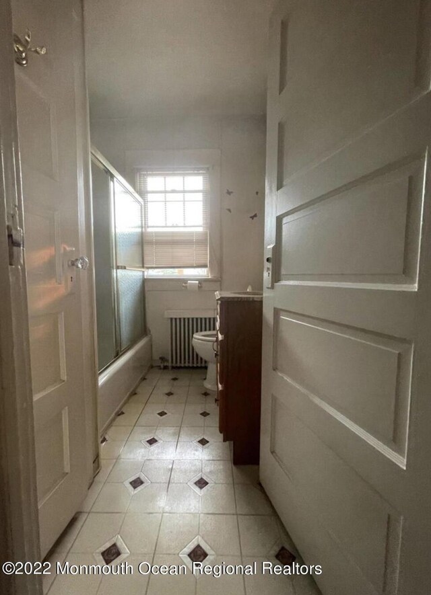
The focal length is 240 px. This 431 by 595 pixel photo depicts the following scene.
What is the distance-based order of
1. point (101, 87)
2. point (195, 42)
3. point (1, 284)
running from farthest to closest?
1. point (101, 87)
2. point (195, 42)
3. point (1, 284)

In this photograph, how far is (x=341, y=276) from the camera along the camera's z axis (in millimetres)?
637

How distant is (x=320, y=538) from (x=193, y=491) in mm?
601

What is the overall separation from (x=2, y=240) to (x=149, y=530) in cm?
112

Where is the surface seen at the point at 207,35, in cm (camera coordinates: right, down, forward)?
(-6, -172, 159)

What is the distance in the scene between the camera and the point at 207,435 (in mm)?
1518

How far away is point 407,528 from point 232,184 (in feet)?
8.63

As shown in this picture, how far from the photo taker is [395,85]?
0.48m

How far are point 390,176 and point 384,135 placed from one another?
0.08 m

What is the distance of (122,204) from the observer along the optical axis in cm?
206

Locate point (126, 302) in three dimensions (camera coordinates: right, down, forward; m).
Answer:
(-0.78, 0.04, 2.15)

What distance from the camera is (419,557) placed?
17.4 inches

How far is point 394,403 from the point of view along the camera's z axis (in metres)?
0.50

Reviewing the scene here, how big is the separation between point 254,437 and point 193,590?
61 centimetres

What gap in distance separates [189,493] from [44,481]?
1.98 ft

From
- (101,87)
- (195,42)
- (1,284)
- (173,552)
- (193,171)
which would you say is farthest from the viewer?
(193,171)

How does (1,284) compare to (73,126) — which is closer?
(1,284)

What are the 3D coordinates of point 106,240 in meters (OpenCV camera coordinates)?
(-0.81, -0.43, 1.82)

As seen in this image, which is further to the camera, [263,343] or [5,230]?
[263,343]

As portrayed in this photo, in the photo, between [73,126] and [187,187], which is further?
[187,187]

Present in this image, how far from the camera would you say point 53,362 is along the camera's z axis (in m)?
0.88

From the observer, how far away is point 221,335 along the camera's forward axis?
4.13 ft

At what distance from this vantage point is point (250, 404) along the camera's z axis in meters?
1.26
